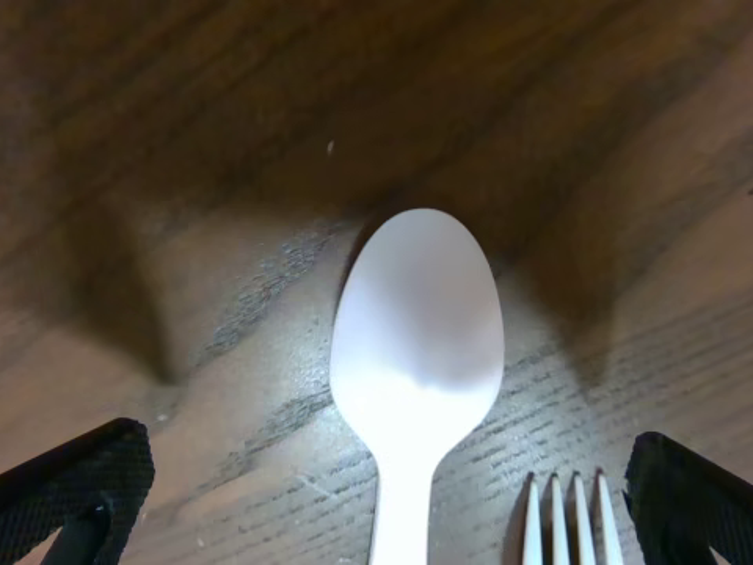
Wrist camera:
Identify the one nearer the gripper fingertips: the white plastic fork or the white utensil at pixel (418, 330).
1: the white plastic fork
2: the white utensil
2: the white utensil
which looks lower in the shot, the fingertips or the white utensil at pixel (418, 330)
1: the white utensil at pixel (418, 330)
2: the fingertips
2: the fingertips
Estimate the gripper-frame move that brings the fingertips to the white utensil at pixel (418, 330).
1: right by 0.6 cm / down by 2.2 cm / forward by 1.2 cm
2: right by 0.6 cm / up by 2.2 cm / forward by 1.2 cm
2: right by 0.6 cm / up by 2.2 cm / forward by 1.2 cm
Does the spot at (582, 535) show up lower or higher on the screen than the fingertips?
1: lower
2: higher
1: lower
